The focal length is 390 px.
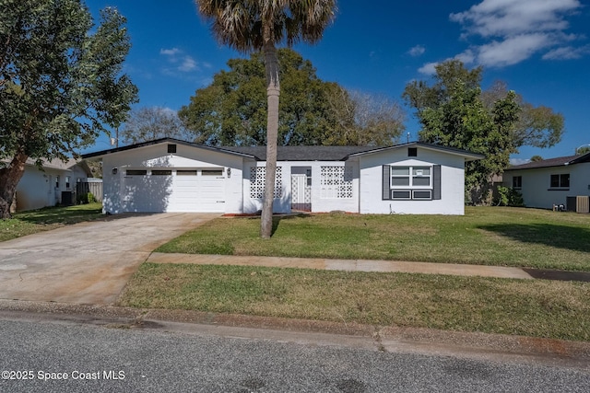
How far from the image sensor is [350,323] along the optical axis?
4.66 meters

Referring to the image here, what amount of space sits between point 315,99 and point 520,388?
31.8m

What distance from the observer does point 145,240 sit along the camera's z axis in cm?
1030

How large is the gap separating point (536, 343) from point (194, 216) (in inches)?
556

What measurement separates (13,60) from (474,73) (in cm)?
3570

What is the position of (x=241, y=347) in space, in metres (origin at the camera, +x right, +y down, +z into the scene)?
(-0.56, 1.58, 4.09)

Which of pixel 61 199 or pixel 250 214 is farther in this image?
pixel 61 199

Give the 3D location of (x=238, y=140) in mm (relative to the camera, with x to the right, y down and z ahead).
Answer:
(-4775, -4737, 32938)

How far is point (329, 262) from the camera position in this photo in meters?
7.71

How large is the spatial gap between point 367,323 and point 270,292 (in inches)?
63.9

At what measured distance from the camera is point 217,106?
114 feet

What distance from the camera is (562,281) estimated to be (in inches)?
247

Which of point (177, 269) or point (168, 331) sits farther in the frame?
point (177, 269)

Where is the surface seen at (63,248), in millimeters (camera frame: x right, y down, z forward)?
(-5489, 1222, 9258)

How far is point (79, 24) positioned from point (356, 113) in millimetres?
24107

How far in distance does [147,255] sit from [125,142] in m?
33.6

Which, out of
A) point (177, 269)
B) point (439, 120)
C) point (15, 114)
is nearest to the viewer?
point (177, 269)

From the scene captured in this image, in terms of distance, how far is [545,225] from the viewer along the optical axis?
13.5 metres

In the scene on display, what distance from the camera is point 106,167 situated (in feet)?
60.6

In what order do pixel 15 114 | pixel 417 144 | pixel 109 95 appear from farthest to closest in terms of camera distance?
pixel 417 144 > pixel 109 95 > pixel 15 114

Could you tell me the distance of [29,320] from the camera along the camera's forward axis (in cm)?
485

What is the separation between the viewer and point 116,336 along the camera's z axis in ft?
14.3

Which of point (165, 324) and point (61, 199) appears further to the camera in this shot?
point (61, 199)
